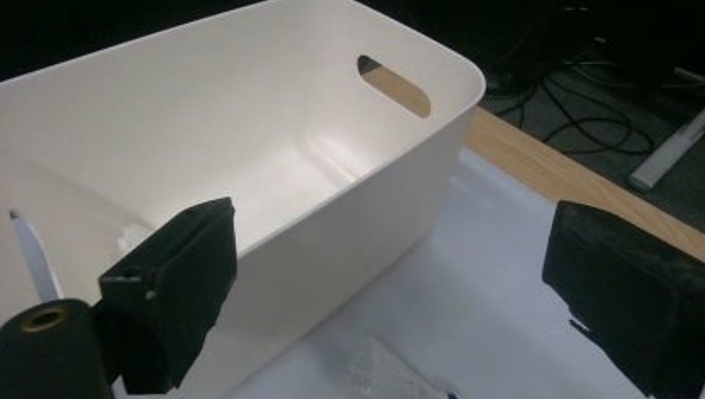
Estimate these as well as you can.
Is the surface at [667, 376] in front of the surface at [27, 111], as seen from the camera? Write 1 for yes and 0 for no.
1

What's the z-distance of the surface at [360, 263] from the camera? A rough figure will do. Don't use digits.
Two hundred thirty-four millimetres.

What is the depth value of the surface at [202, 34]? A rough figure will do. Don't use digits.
Two hundred fifty-eight millimetres.

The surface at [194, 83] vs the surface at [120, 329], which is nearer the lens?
The surface at [120, 329].

